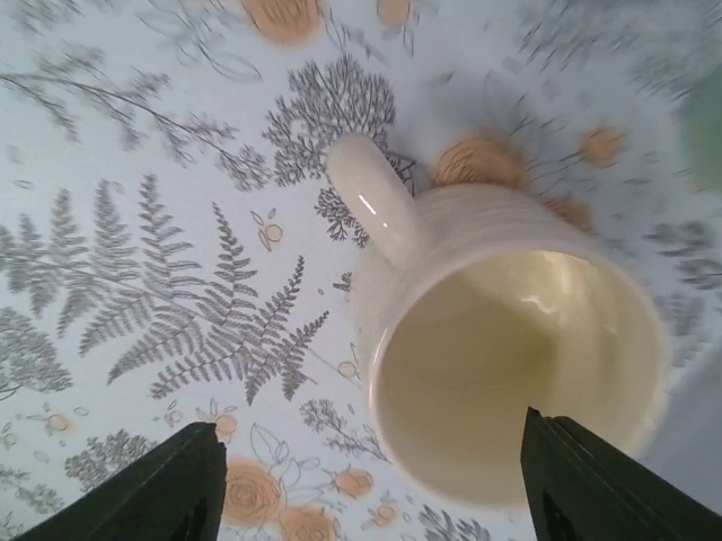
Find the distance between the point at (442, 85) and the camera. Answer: 196 millimetres.
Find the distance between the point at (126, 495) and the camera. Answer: 65 millimetres.
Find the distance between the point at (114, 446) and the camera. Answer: 243 millimetres.
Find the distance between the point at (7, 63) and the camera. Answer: 193 millimetres.
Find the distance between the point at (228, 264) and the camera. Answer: 217 millimetres.
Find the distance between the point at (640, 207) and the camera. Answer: 210 millimetres.
